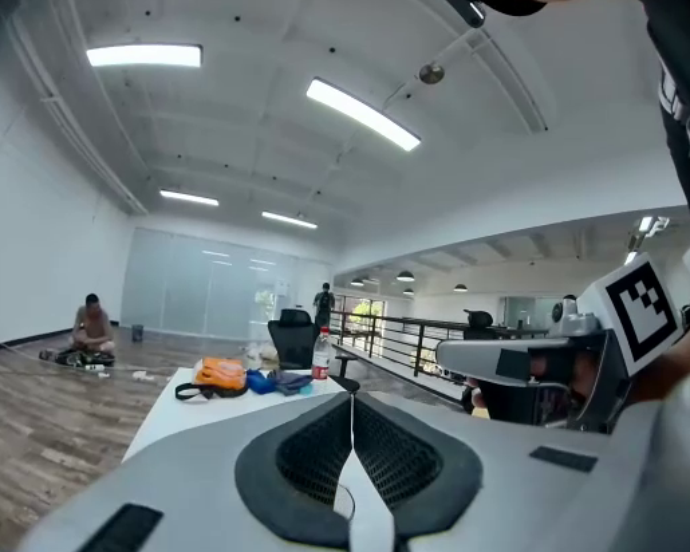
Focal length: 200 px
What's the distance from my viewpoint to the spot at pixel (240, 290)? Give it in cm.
477.8 centimetres
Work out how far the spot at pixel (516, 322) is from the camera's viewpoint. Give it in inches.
202.9 inches
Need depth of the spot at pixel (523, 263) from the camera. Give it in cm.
480.6 centimetres
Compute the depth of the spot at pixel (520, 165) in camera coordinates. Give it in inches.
74.8 inches
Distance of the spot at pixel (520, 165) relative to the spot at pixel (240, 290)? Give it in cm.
586.1 centimetres
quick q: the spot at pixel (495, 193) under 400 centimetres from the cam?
yes
